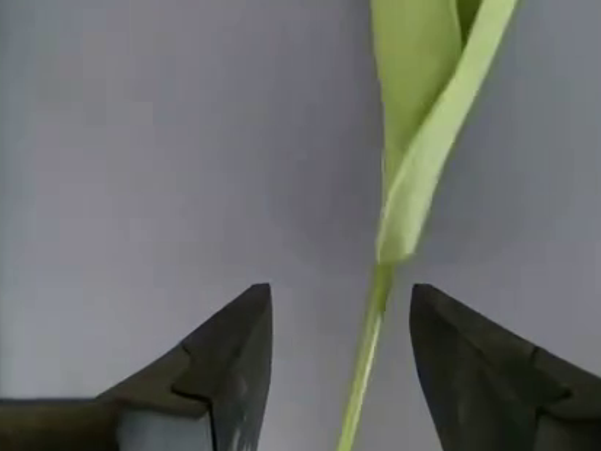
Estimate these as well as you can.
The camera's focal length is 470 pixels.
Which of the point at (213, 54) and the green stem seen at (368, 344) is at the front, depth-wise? The closer one is the point at (213, 54).
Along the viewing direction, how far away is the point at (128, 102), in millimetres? 108 mm.
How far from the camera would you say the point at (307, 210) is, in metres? I'd say 0.116 m.
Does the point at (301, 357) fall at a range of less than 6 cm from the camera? No
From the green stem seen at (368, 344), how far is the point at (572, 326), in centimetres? Just about 5.5 cm.
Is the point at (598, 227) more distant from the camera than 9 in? No
